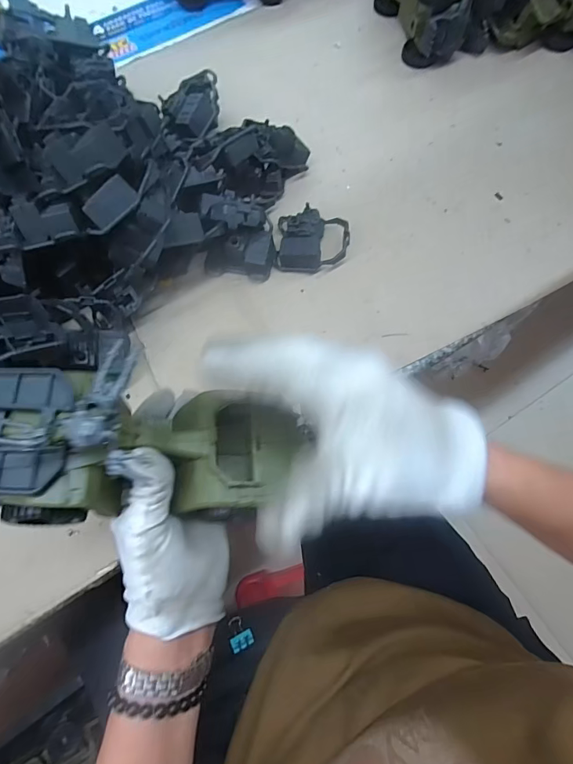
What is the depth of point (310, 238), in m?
0.401
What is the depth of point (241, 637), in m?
0.353
